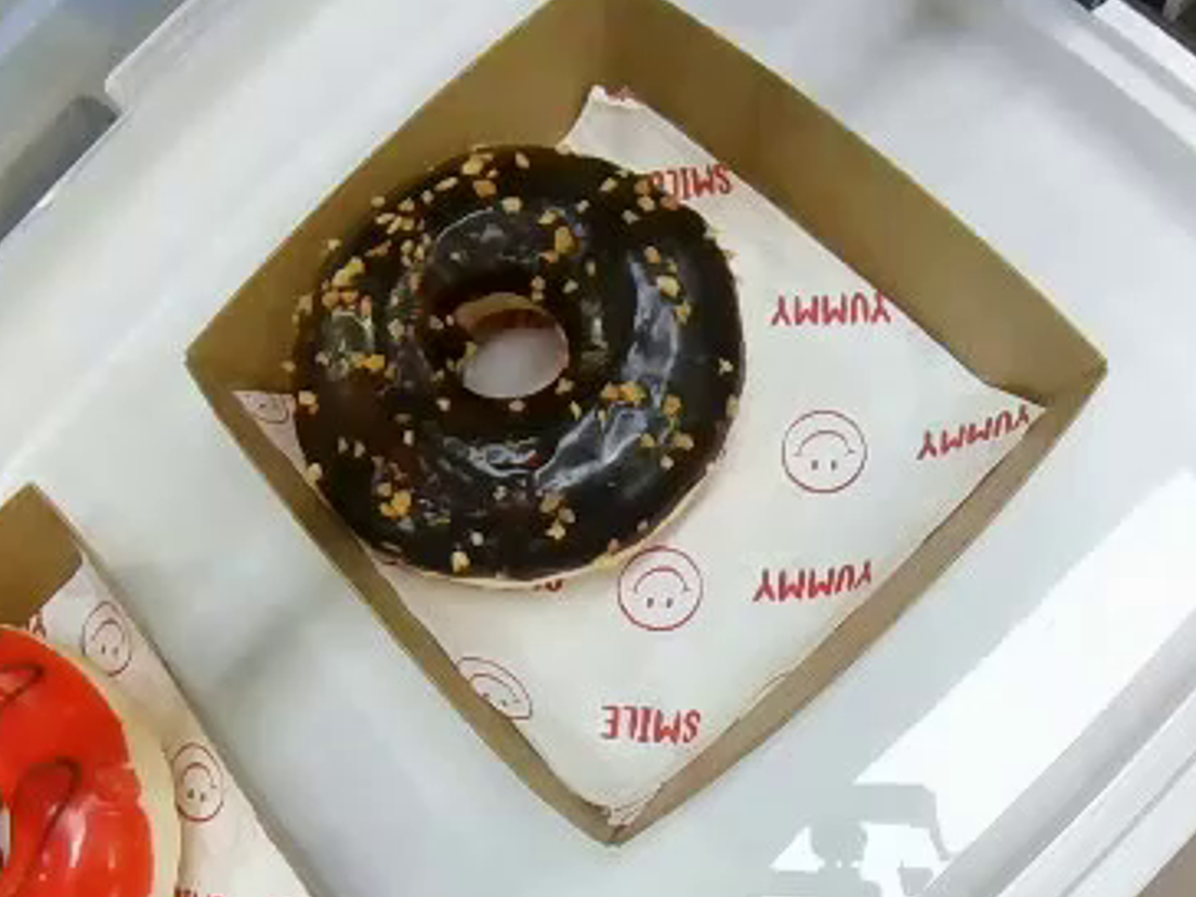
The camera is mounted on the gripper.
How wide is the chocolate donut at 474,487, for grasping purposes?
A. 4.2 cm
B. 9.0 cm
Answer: B
